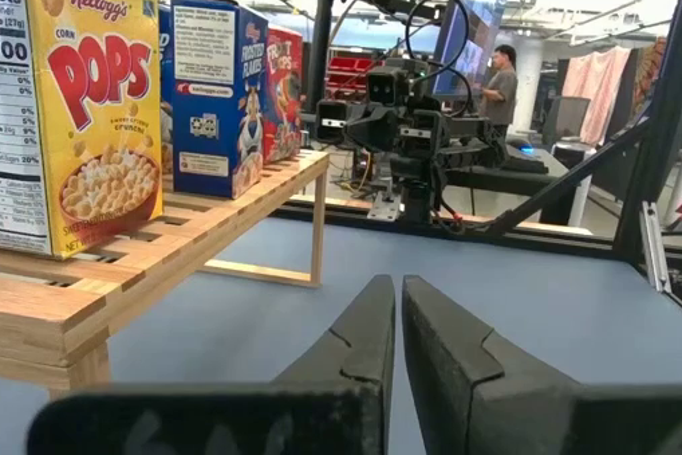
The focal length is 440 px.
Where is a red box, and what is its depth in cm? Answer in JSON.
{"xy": [282, 124], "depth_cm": 38.8}
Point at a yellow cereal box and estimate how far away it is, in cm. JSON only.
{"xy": [52, 31], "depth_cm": 15.5}
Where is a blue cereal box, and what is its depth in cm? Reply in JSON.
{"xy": [219, 30], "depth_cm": 25.3}
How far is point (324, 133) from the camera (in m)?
0.642
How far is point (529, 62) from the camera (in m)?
4.691
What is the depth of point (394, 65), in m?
0.645
